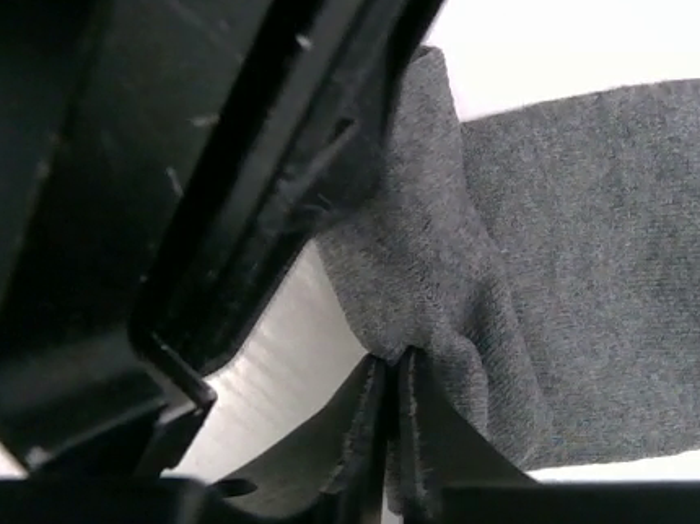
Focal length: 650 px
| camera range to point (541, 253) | 5.7 inches |
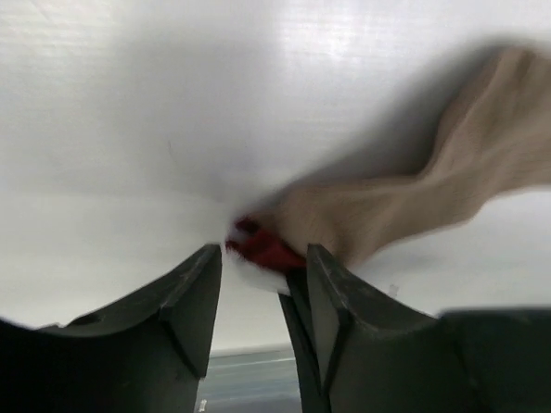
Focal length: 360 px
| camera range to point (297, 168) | 6.4 inches |
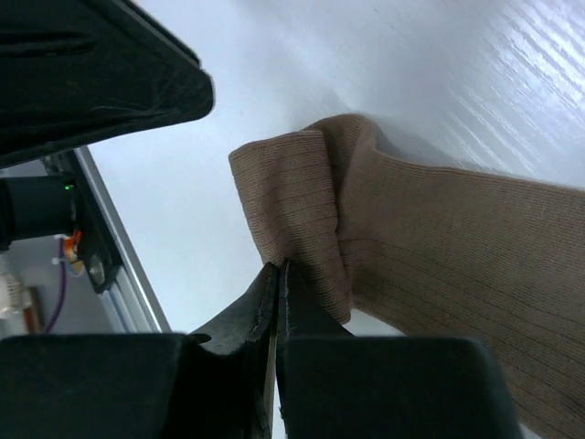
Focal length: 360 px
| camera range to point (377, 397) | 1.2 inches |
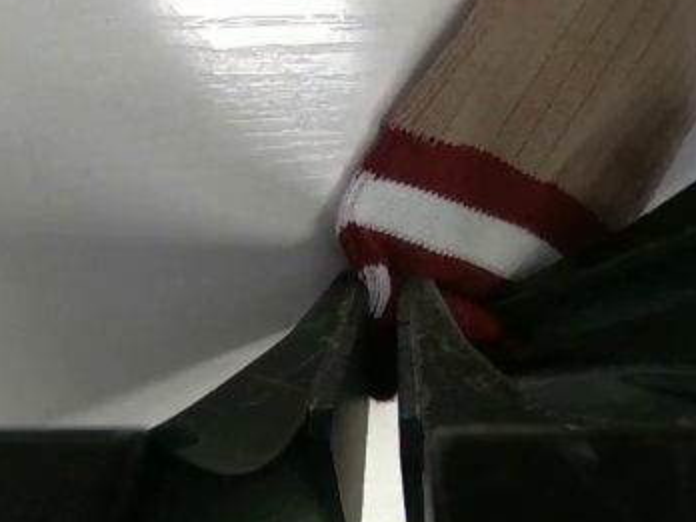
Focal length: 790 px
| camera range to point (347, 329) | 4.5 inches |
